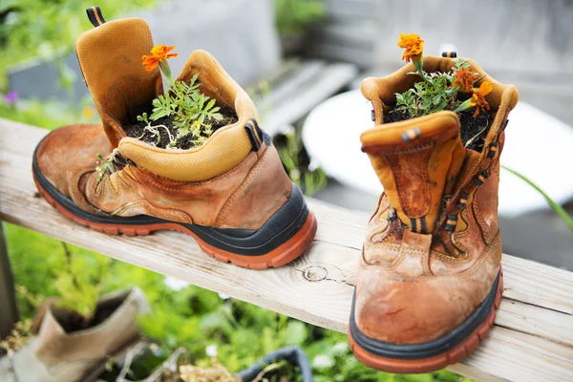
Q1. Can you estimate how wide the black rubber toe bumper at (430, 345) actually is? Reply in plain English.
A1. To grasp the black rubber toe bumper at (430, 345), the gripper must open about 103 mm.

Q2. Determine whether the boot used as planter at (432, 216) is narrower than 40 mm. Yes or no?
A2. No

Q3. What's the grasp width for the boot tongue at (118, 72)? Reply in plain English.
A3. The breadth of the boot tongue at (118, 72) is about 72 mm.

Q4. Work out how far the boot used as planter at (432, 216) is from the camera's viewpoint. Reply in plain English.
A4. Looking through the camera, the boot used as planter at (432, 216) is about 726 mm away.

